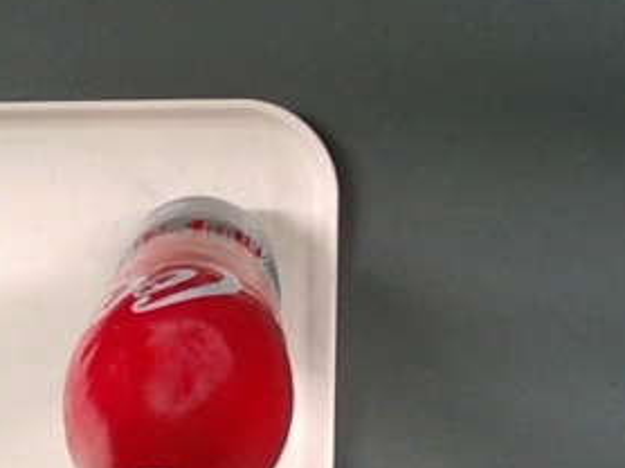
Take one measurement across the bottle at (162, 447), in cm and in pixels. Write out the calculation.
Real size: about 4.0 cm
Edges: (68, 440), (276, 457)
Size in the image = sqrt((276 - 68)^2 + (457 - 440)^2) = 209 px
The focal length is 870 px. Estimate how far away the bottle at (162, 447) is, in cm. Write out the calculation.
Depth = focal length * real size / size in the image = 870 * 4.0 / 209 = 16.7 cm
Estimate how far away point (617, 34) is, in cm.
30.2
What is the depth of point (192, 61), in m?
0.317
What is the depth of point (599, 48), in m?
0.303
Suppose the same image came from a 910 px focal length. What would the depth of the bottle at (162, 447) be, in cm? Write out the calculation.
Depth = focal length * real size / size in the image = 910 * 4.0 / 209 = 17.4 cm
